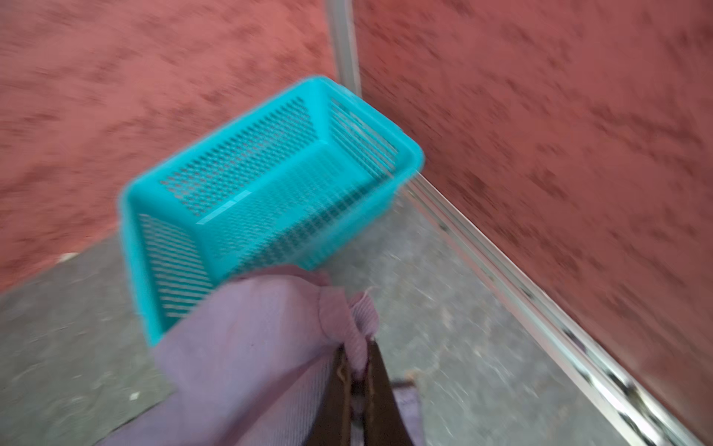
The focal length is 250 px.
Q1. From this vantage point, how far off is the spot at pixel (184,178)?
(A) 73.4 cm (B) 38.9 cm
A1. B

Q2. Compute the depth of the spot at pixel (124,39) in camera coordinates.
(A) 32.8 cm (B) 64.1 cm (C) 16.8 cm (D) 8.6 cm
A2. A

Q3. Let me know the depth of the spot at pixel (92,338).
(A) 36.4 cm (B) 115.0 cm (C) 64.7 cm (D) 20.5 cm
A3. A

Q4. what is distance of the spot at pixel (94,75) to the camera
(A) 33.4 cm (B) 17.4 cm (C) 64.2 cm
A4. A

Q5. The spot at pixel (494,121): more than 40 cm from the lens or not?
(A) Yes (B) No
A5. B

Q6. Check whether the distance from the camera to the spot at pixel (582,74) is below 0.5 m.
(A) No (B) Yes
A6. B

